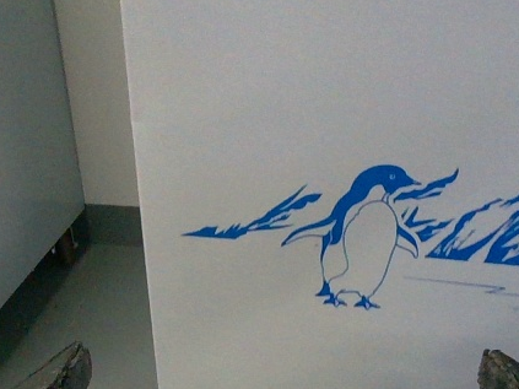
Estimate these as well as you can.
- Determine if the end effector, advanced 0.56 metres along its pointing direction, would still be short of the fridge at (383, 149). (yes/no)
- No.
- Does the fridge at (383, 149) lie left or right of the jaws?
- Right.
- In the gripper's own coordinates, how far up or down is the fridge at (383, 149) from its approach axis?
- Down by 0.034 metres.
